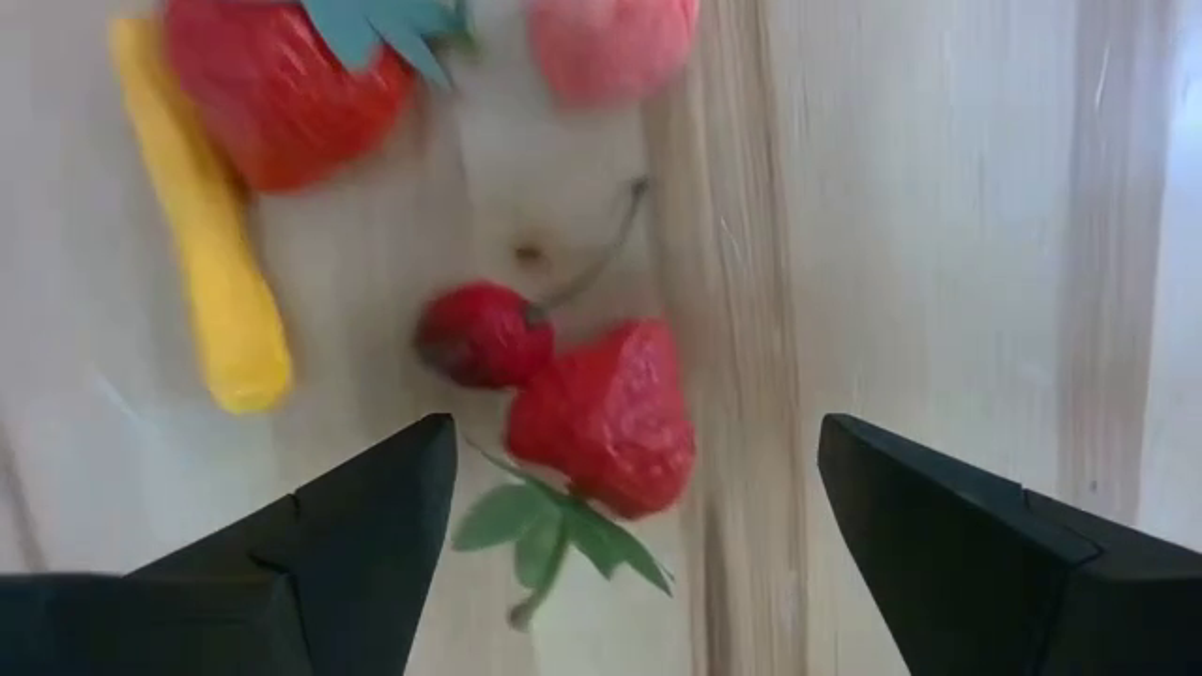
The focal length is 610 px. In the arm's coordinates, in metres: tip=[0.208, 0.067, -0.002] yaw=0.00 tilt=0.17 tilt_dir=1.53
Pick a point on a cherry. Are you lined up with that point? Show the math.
Cherry: pixel (483, 333)
Where the gripper would land: (657, 440)
Error right in the picture ≈ -0.029 m
Error up in the picture ≈ 0.020 m
Picture right, in the arm's axes = (cos(yaw), sin(yaw)) = (cos(0.00), sin(0.00)) = (1.000, 0.000)
Picture up, in the arm's axes = (-sin(yaw), cos(yaw)) = (0.000, 1.000)
Move = error right * picture right + error up * picture up = -0.029 * (1.000, 0.000) + 0.020 * (0.000, 1.000) = (-0.029, 0.020) m
New position = tip + move = (0.208, 0.067) + (-0.029, 0.020) = (0.179, 0.087) m
Distance to move = sqrt((-0.029)^2 + 0.020^2) = 0.035 m
Lined up (within 0.02 m)? 0.035 >= 0.02, so no
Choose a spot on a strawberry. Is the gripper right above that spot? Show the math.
Strawberry: pixel (601, 417)
Where the gripper would land: (657, 440)
Error right in the picture ≈ -0.010 m
Error up in the picture ≈ 0.008 m
Picture right, in the arm's axes = (cos(yaw), sin(yaw)) = (cos(0.00), sin(0.00)) = (1.000, 0.000)
Picture up, in the arm's axes = (-sin(yaw), cos(yaw)) = (0.000, 1.000)
Move = error right * picture right + error up * picture up = -0.010 * (1.000, 0.000) + 0.008 * (0.000, 1.000) = (-0.010, 0.008) m
New position = tip + move = (0.208, 0.067) + (-0.010, 0.008) = (0.198, 0.075) m
Distance to move = sqrt((-0.010)^2 + 0.008^2) = 0.013 m
Lined up (within 0.02 m)? 0.013 < 0.02, so yes
